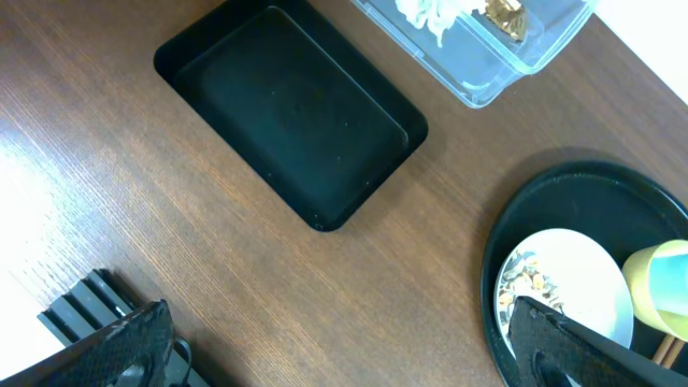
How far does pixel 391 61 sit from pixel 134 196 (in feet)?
1.136

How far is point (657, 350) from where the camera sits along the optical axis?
44.6 cm

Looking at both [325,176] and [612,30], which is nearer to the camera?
[325,176]

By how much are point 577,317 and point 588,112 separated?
290 mm

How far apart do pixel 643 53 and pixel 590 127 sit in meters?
0.169

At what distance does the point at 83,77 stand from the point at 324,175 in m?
0.286

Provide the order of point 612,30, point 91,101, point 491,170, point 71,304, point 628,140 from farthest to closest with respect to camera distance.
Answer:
1. point 612,30
2. point 628,140
3. point 491,170
4. point 91,101
5. point 71,304

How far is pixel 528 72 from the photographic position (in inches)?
14.38

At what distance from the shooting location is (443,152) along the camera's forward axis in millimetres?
446

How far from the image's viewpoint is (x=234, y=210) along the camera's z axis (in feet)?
1.258

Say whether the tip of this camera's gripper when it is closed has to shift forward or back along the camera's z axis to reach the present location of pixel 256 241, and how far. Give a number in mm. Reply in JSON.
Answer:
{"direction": "forward", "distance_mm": 286}

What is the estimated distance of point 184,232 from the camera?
14.54 inches

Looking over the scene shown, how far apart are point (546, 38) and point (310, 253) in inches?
16.08

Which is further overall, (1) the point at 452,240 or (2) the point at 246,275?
(1) the point at 452,240

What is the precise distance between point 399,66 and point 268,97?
0.177 m

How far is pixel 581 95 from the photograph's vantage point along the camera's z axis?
506 millimetres

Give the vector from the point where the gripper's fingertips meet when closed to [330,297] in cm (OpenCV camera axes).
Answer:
(-1.5, 8.0, 29.0)

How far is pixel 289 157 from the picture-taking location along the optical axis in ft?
1.333

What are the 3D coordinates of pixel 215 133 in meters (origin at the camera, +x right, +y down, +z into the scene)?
(-0.147, -0.068, 0.395)

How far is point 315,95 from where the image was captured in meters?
0.427

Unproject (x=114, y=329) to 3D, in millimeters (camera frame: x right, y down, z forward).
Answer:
(-49, 29, 74)

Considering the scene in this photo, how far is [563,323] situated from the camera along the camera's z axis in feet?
0.247

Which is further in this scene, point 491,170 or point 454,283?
point 491,170

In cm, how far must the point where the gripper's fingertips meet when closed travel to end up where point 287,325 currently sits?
30.1

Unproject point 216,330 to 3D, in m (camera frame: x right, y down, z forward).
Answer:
(-0.132, 0.140, 0.357)

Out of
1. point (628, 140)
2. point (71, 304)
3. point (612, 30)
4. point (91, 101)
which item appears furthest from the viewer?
point (612, 30)

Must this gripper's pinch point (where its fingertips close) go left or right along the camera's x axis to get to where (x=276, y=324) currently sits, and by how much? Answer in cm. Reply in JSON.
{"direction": "left", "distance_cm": 7.1}
